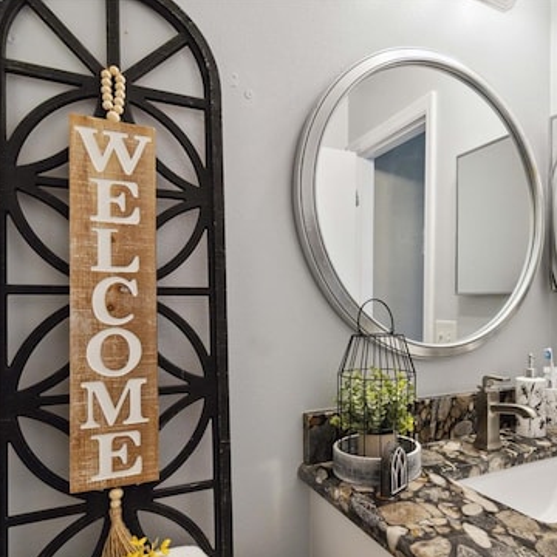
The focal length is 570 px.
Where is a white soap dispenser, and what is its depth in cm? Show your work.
Location: (531, 399)
Endpoints: (529, 353), (533, 435)
Apparent size = √((533 - 529)² + (435 - 353)²) = 82 px
Physical size ≈ 17.0 cm
Distance from the camera = focal length · physical size / apparent size = 570 · 17.0 / 82 = 118.2 cm
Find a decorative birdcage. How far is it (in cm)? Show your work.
Location: (376, 386)
Endpoints: (373, 455), (378, 299)
Apparent size = √((378 - 373)² + (455 - 299)²) = 156 px
Physical size ≈ 26.1 cm
Distance from the camera = focal length · physical size / apparent size = 570 · 26.1 / 156 = 95.4 cm
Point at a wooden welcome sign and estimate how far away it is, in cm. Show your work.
Location: (112, 304)
Endpoints: (112, 121), (115, 486)
Apparent size = √((115 - 112)² + (486 - 121)²) = 365 px
Physical size ≈ 52.7 cm
Distance from the camera = focal length · physical size / apparent size = 570 · 52.7 / 365 = 82.3 cm
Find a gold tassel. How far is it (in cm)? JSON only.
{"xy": [115, 534], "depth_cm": 83.6}
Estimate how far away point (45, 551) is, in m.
0.811
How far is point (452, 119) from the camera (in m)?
1.173
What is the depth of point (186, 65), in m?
0.912
